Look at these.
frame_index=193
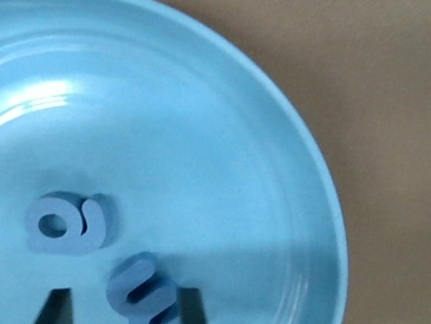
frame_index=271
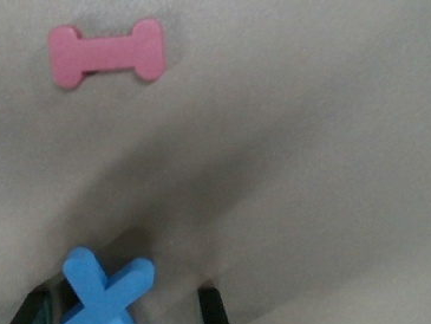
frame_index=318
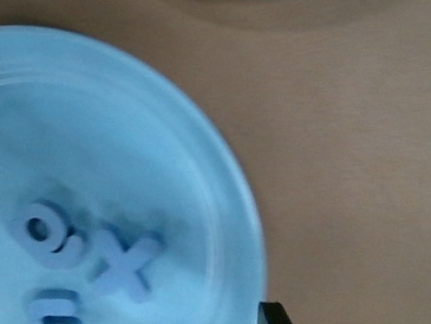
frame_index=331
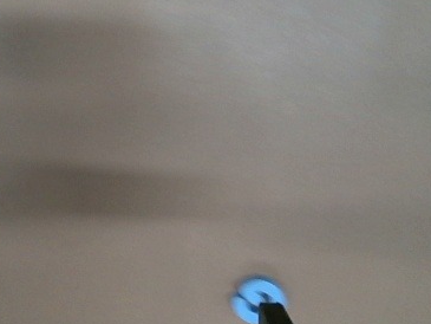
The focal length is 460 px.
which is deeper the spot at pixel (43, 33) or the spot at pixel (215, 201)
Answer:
The spot at pixel (215, 201).
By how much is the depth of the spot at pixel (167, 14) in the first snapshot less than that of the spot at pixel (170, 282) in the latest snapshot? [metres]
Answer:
0.157 m.
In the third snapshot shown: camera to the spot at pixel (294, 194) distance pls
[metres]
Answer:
0.210 m.
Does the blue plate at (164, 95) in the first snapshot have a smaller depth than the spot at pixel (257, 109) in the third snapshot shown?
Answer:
Yes.
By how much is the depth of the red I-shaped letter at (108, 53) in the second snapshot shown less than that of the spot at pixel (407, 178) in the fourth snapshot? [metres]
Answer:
0.176 m.
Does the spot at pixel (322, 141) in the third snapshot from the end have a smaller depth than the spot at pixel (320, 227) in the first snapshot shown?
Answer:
Yes.
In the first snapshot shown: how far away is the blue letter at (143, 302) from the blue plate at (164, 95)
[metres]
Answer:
0.083 m.
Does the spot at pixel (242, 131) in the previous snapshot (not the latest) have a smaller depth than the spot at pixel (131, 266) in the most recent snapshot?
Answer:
Yes.
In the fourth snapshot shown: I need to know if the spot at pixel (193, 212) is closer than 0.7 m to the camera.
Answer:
Yes.
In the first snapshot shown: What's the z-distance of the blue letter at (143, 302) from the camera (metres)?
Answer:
0.184 m.
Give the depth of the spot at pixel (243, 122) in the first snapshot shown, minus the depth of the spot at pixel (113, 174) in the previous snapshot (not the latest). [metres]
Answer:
-0.031 m.
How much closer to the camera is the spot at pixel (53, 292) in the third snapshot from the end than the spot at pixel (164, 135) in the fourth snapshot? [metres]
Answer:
0.125 m.
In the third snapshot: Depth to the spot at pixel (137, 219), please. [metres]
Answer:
0.206 m.
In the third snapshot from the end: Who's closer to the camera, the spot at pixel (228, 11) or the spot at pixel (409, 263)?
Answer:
The spot at pixel (228, 11).
